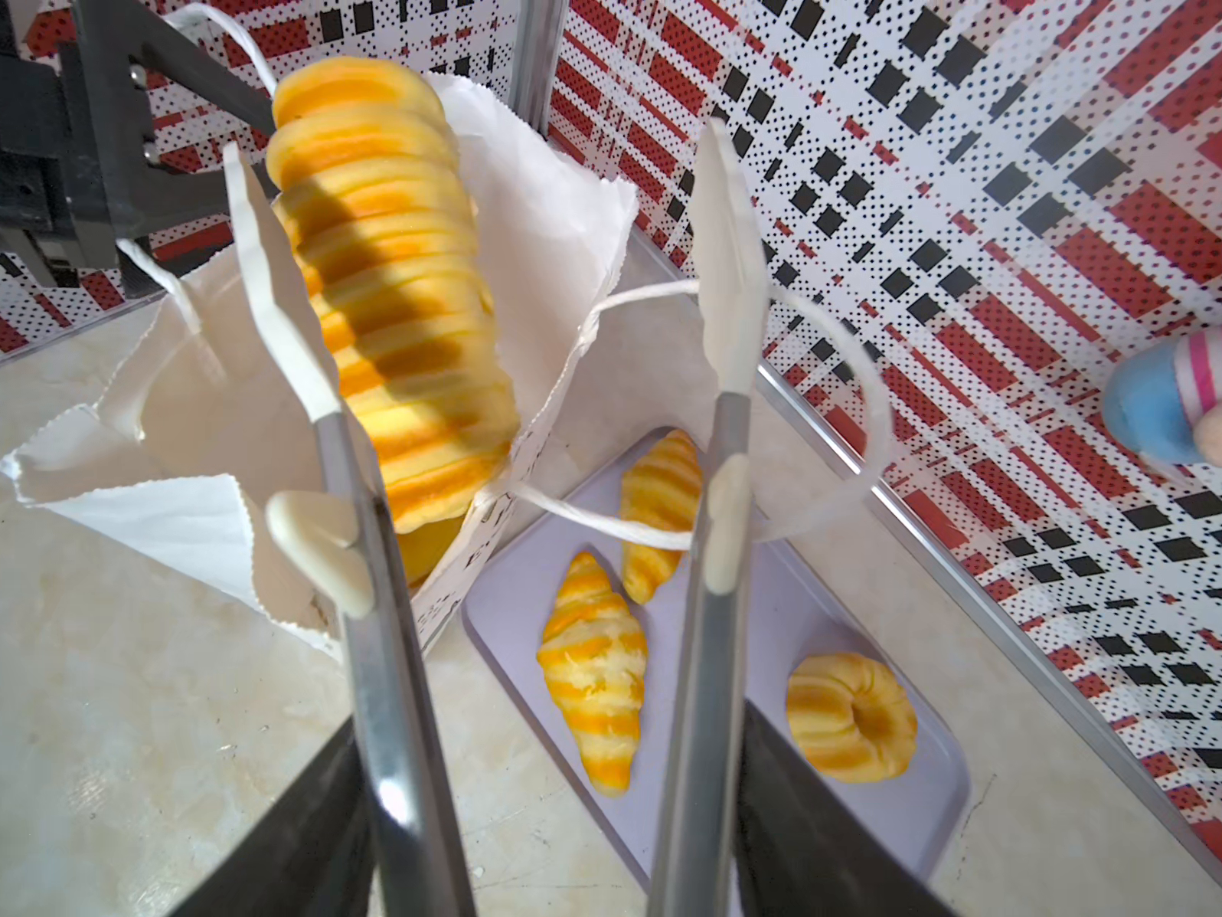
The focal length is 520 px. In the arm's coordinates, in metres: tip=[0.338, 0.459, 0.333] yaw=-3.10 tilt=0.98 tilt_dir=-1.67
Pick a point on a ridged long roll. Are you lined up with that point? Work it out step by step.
Ridged long roll: at (393, 302)
Going straight down, the gripper lands at: (456, 752)
Offset right in the image ≈ -0.043 m
Offset up in the image ≈ 0.098 m
Image right, in the arm's axes = (cos(yaw), sin(yaw)) = (cos(-3.10), sin(-3.10)) = (-0.999, -0.042)
Image up, in the arm's axes = (-sin(yaw), cos(yaw)) = (0.042, -0.999)
Move = offset right × image right + offset up × image up = -0.043 × (-0.999, -0.042) + 0.098 × (0.042, -0.999) = (0.047, -0.096) m
Target = tip + move = (0.338, 0.459) + (0.047, -0.096) = (0.385, 0.363) m
Length of the move = √(0.047² + (-0.096)²) = 0.107 m
Lined up (within 0.02 m)? 0.107 ≥ 0.02, so no
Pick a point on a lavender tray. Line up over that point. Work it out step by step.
Lavender tray: at (801, 606)
Going straight down, the gripper lands at: (456, 752)
Offset right in the image ≈ 0.296 m
Offset up in the image ≈ 0.112 m
Image right, in the arm's axes = (cos(yaw), sin(yaw)) = (cos(-3.10), sin(-3.10)) = (-0.999, -0.042)
Image up, in the arm's axes = (-sin(yaw), cos(yaw)) = (0.042, -0.999)
Move = offset right × image right + offset up × image up = 0.296 × (-0.999, -0.042) + 0.112 × (0.042, -0.999) = (-0.291, -0.124) m
Target = tip + move = (0.338, 0.459) + (-0.291, -0.124) = (0.047, 0.335) m
Length of the move = √((-0.291)² + (-0.124)²) = 0.316 m
Lined up to begin with (within 0.02 m)? 0.316 ≥ 0.02, so no
